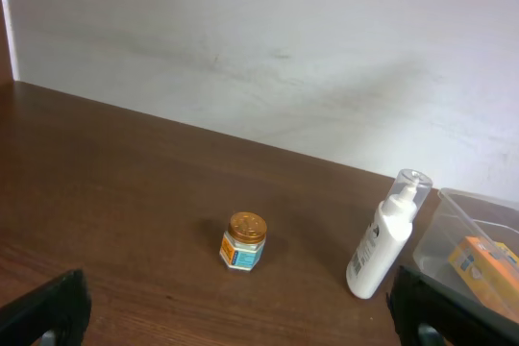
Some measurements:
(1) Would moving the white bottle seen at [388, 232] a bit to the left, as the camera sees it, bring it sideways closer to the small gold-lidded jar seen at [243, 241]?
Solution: Yes.
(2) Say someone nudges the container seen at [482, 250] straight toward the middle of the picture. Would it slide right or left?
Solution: Left.
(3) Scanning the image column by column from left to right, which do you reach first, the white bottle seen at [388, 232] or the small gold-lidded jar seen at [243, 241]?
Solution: The small gold-lidded jar.
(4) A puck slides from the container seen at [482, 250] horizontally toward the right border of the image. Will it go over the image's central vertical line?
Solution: No.
